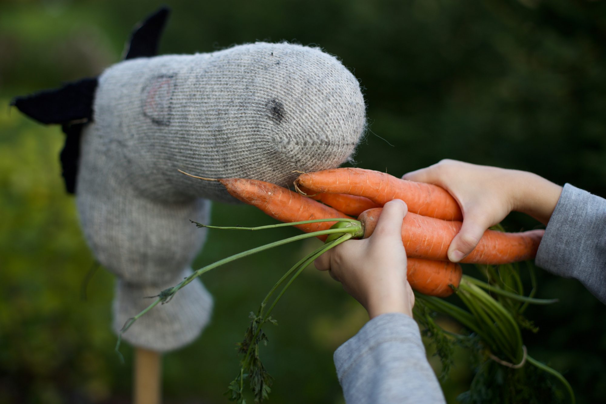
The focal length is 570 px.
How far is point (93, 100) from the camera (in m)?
0.427
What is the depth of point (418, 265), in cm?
40.7
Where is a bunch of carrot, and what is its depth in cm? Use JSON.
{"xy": [415, 238], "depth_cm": 39.4}
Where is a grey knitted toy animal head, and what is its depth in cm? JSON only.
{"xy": [194, 139], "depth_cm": 36.9}
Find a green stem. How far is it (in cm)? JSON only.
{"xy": [224, 261], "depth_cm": 34.3}
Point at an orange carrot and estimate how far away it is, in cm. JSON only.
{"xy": [310, 210], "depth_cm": 39.8}
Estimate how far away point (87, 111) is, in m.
0.426
